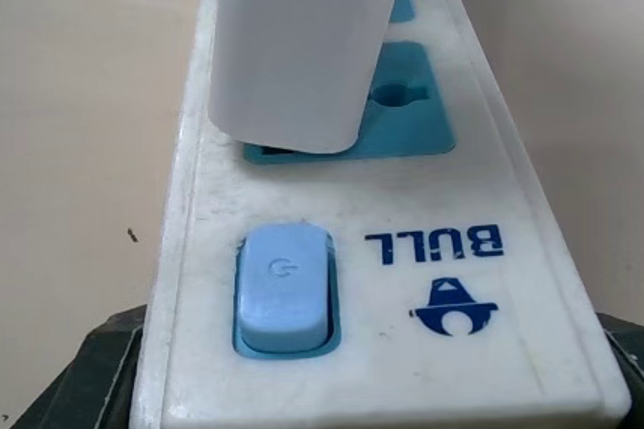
If this photo were turned upside down, which would then appear higher in it: the switch or the long white power strip? -> the long white power strip
If a divider were set up midway between the switch and the long white power strip, which compartment would the switch end up in, from the camera's view: left or right? -> left
If my eyes are on the long white power strip and I'm where the camera is, should I glance left or right to spot the switch? -> left
